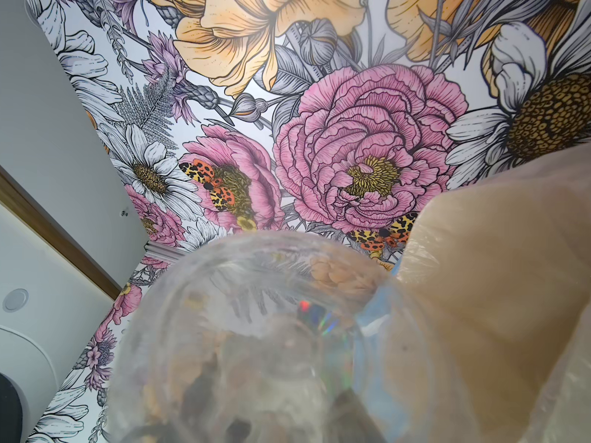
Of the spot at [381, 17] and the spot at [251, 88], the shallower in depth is the spot at [381, 17].
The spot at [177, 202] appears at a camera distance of 67.2 cm.
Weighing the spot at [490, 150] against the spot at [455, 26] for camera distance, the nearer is the spot at [455, 26].
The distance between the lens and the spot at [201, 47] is 37.9 cm.
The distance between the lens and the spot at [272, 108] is 42.7 cm.
